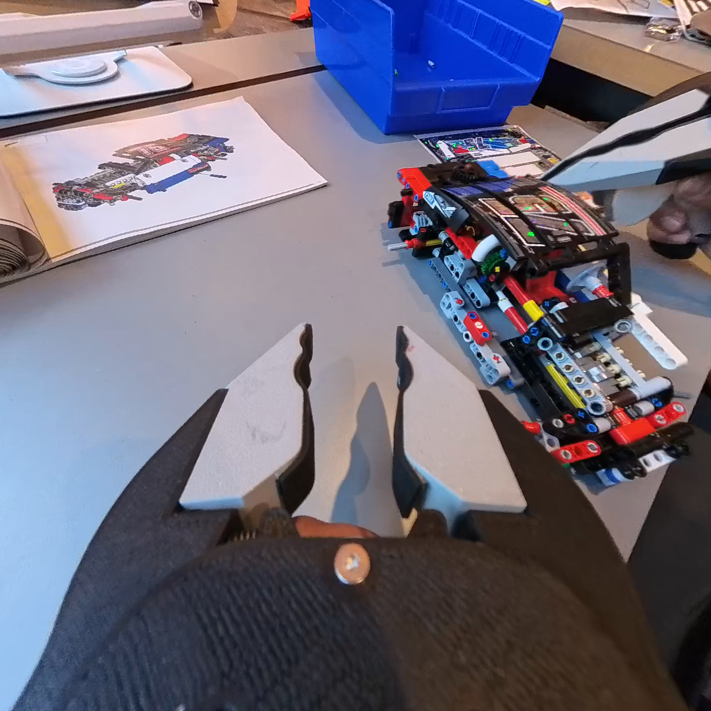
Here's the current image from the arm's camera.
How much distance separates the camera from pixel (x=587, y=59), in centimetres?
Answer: About 39 cm
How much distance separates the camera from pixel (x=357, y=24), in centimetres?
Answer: About 33 cm
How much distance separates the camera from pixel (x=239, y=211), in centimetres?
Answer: About 26 cm
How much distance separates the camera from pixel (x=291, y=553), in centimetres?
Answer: About 5 cm
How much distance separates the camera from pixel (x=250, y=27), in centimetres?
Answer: About 253 cm
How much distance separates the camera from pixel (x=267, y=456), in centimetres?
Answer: About 7 cm
